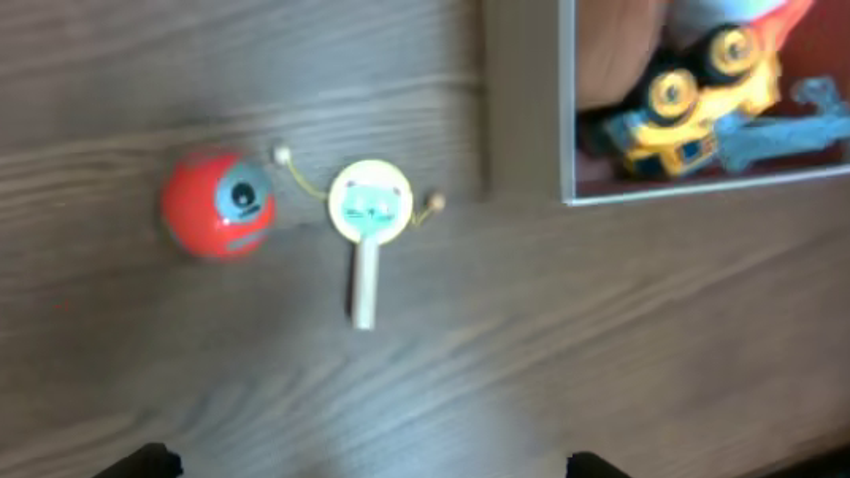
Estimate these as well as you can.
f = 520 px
Question: Reading the picture like a line of English text, which of the red ball located at (x=216, y=197) or the wooden handle located at (x=367, y=248) would you reach first?
1. the red ball 2. the wooden handle
Answer: 1.

Question: If the wooden handle located at (x=367, y=248) should be pushed away from the red ball located at (x=216, y=197), do the fingers go on its right or left side in the camera image?
1. right 2. left
Answer: 2.

